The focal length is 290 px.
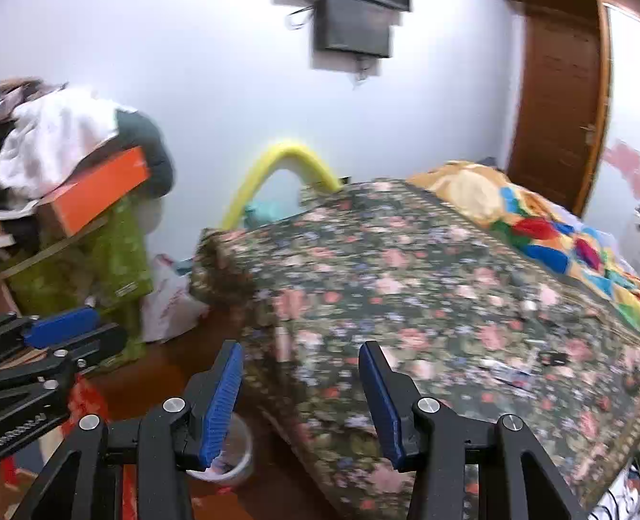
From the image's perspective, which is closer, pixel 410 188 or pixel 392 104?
pixel 410 188

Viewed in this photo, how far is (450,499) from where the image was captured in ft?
0.15

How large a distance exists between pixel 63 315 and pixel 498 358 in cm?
56.8

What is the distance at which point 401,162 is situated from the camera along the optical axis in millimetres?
1726

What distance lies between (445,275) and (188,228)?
104.1 centimetres

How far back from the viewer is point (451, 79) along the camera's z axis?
1.59m

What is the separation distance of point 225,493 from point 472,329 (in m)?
0.72

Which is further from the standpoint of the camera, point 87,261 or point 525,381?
point 87,261

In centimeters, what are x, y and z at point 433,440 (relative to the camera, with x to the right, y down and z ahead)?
(3.1, 4.7, 6.4)

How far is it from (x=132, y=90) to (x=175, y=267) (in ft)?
2.31

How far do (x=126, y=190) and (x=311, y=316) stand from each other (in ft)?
1.71

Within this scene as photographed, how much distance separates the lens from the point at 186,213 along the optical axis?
3.764 ft

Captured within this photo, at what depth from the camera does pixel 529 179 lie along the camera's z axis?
2.27 meters

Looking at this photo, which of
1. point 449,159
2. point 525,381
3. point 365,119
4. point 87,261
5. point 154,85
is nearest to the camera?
point 525,381

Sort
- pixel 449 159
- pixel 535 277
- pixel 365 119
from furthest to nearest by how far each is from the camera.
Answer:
pixel 449 159 > pixel 365 119 > pixel 535 277

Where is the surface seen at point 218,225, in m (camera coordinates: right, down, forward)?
(-0.454, -0.160, 1.268)

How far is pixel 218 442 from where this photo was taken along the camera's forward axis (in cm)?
7.3

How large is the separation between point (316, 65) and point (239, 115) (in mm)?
426

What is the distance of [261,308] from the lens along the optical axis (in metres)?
0.50

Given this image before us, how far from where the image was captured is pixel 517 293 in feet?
1.75

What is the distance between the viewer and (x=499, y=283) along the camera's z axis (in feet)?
1.85

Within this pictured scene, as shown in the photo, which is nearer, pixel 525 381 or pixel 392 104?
pixel 525 381

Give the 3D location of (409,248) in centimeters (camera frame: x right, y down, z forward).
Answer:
(21.2, -2.8, 67.2)
